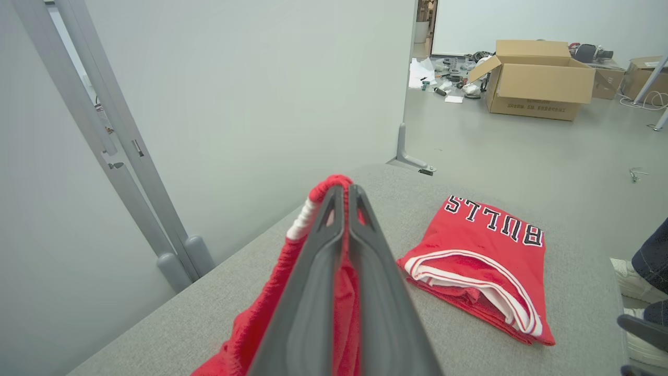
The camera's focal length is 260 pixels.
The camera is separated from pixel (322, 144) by 84.8 centimetres.
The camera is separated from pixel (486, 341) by 27.9 centimetres.
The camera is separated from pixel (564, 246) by 40.1 centimetres.
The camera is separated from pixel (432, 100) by 220.4 centimetres.
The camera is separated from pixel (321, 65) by 72.6 centimetres.
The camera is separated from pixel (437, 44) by 314.3 centimetres.
